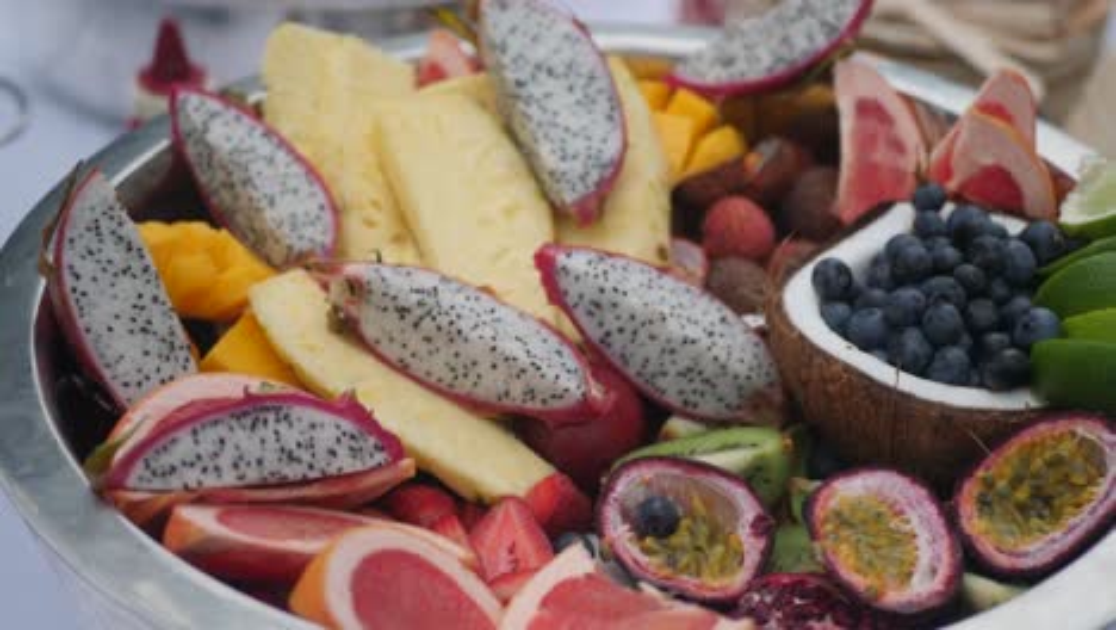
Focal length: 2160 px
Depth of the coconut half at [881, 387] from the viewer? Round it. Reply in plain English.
By my estimate, the coconut half at [881, 387] is 76 centimeters from the camera.
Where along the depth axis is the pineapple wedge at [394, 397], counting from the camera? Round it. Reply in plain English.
In camera coordinates, the pineapple wedge at [394, 397] has a depth of 79 centimeters.
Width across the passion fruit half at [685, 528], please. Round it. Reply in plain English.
The breadth of the passion fruit half at [685, 528] is about 6 centimeters.
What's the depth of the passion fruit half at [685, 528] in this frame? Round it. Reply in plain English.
The camera sees the passion fruit half at [685, 528] at a depth of 74 centimeters.
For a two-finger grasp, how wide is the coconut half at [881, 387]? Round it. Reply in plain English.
The breadth of the coconut half at [881, 387] is about 10 centimeters.
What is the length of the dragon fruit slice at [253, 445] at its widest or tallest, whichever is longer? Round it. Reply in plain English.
The physical length of the dragon fruit slice at [253, 445] comes to roughly 9 centimeters.
